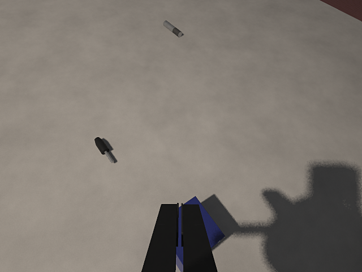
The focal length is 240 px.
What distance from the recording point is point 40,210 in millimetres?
258

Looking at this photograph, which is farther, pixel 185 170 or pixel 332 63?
pixel 332 63

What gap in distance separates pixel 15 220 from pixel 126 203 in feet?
0.374

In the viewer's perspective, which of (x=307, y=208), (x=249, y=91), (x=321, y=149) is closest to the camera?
(x=307, y=208)

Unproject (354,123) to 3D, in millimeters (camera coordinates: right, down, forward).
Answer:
(262, -19, 361)

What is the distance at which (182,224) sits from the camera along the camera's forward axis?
0.085m

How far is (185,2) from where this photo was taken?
20.37 inches

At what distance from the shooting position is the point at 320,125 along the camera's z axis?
353 mm

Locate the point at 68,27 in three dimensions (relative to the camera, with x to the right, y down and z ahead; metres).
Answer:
(-0.205, -0.197, 0.436)

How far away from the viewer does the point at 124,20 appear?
1.519 ft

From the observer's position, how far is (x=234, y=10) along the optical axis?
1.683 feet

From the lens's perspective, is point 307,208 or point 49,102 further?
point 49,102

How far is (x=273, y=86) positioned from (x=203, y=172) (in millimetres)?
201

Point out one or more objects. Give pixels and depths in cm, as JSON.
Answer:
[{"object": "plug", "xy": [103, 148], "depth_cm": 29.3}, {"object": "battery", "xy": [172, 28], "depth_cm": 44.4}]

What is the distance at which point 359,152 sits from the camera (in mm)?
332

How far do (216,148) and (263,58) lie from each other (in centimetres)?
21.7

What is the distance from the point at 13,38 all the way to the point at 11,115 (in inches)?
6.83

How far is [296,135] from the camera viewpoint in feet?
1.114
